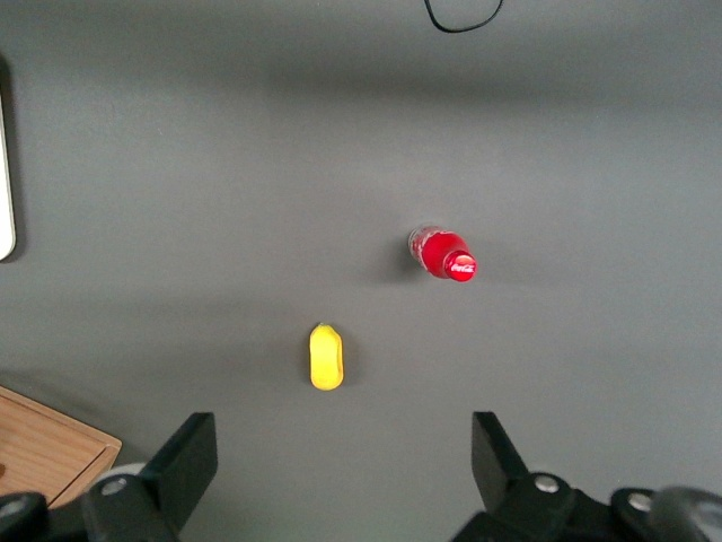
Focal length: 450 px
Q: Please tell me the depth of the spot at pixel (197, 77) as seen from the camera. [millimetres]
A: 543 mm
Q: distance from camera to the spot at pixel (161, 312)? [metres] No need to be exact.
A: 0.60 m
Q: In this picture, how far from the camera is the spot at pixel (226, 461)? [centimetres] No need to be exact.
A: 66 cm
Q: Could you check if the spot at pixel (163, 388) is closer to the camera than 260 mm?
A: no
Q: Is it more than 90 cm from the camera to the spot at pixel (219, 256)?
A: no
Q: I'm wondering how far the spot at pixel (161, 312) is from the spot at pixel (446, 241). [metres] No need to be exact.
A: 0.39 m
